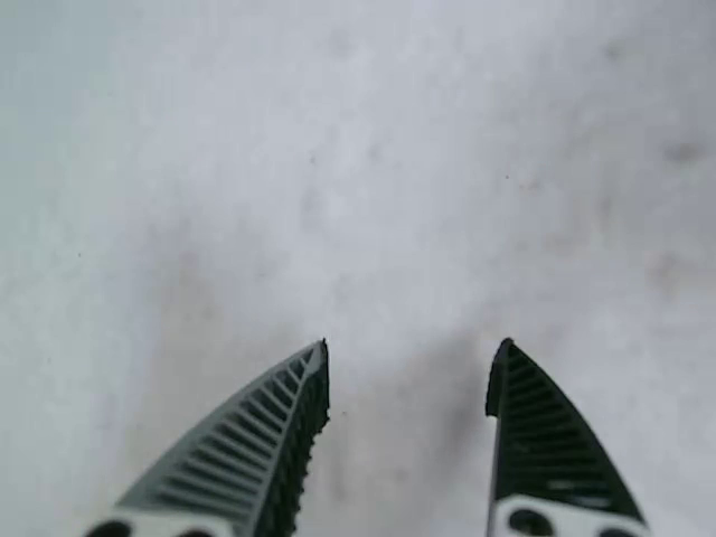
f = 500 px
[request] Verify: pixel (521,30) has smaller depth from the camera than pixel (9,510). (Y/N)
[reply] Y
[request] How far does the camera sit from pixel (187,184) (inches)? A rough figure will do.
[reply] Roughly 7 inches.
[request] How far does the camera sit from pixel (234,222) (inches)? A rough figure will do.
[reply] That's 7 inches.
